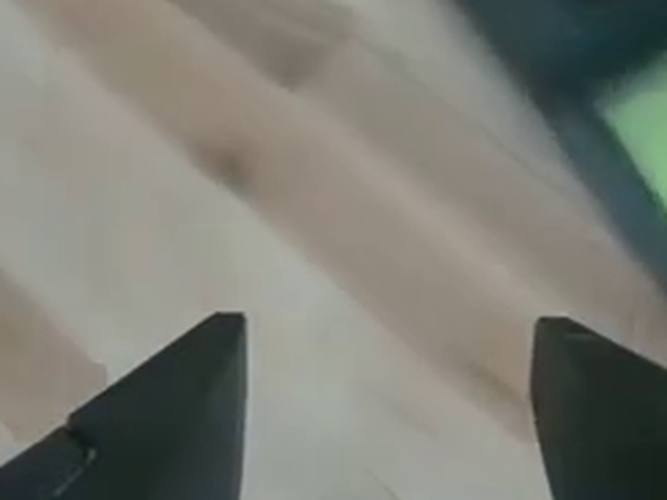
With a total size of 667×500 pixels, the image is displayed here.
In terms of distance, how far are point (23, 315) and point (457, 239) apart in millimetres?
180

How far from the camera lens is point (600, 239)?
308mm

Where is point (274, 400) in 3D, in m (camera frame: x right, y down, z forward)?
(-0.022, 0.056, 0.335)

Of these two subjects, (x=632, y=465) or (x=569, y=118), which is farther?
(x=569, y=118)

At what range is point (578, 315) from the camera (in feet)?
1.013

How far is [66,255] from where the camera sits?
1.181ft

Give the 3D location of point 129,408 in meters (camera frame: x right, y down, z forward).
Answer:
(-0.018, 0.014, 0.078)

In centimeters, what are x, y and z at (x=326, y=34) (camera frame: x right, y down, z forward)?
(-0.3, -8.3, 33.6)

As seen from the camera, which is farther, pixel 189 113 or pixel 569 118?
pixel 189 113

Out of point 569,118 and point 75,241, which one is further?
point 75,241

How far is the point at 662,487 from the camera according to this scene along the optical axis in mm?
77

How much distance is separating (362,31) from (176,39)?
0.251ft

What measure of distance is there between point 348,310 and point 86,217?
116 millimetres

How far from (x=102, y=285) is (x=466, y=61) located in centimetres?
16.7

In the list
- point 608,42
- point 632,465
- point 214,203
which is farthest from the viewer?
point 214,203

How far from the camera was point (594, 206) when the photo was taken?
0.309m

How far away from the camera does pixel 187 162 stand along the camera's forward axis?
349mm

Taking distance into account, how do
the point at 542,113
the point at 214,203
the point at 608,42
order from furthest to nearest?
the point at 214,203, the point at 542,113, the point at 608,42

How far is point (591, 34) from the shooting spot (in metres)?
0.278

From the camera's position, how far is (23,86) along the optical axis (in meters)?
0.370

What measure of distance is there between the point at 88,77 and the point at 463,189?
6.35 inches

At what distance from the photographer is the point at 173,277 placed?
348 mm
